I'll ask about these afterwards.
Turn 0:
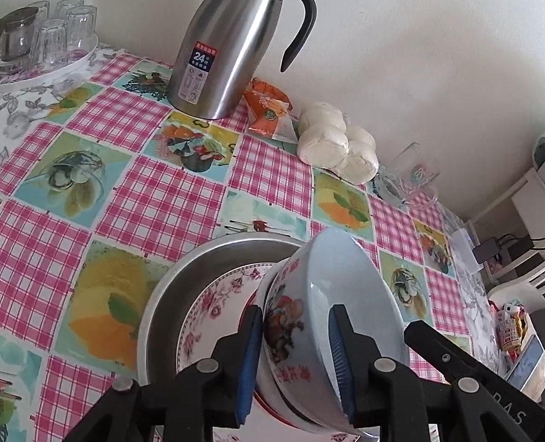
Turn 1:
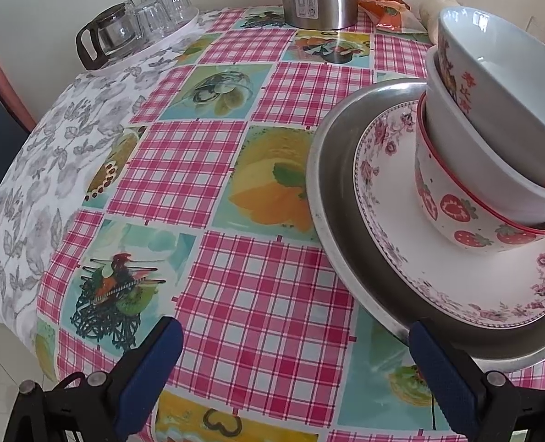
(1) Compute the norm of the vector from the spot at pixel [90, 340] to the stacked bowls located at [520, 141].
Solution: 0.298 m
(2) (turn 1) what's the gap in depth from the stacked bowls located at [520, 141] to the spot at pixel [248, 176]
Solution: 0.181 m
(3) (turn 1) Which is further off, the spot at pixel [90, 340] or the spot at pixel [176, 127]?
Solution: the spot at pixel [176, 127]
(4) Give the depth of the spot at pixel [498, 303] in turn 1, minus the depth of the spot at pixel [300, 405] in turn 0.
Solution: 0.021 m
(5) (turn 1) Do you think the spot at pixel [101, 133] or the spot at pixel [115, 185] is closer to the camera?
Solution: the spot at pixel [115, 185]
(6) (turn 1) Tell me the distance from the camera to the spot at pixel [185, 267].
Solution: 0.212 m
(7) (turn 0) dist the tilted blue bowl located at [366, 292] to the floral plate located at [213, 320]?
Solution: 0.122 m
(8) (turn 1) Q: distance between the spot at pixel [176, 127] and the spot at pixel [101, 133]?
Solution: 0.135 m
